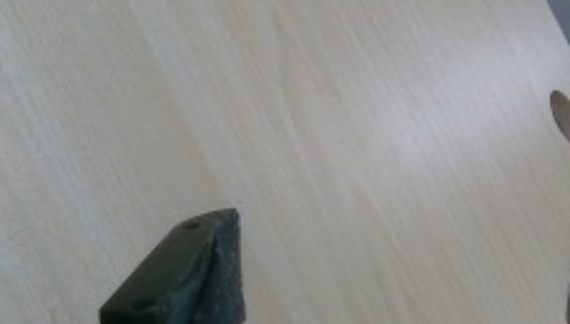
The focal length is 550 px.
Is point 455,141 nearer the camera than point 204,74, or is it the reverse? point 204,74
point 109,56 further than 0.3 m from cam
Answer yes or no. no
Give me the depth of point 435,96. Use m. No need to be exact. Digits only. 0.32
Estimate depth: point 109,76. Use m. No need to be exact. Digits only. 0.20
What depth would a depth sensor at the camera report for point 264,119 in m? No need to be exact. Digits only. 0.23
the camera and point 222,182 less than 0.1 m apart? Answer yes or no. no
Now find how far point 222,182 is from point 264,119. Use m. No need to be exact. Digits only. 0.04
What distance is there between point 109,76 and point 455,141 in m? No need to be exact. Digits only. 0.20
